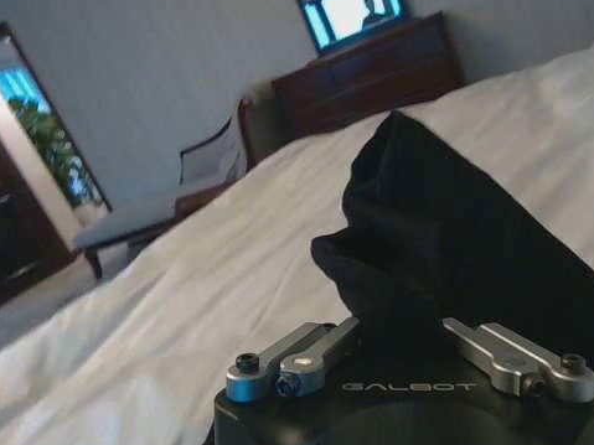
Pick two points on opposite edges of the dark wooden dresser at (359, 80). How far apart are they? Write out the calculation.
Real span ≈ 112.8 cm
Edge pixels: (283, 107), (453, 48)
Apparent span = √((453 − 283)² + (107 − 48)²) = 180 px
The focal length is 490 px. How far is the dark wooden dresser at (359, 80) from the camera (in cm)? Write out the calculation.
Distance = focal length × real span ÷ apparent span = 490 × 112.8 ÷ 180 = 307.1 cm
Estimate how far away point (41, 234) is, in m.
4.47
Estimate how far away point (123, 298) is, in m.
0.73
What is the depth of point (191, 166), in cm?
388.7
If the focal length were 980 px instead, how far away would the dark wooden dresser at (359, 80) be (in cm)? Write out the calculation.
Distance = focal length × real span ÷ apparent span = 980 × 112.8 ÷ 180 = 614.1 cm
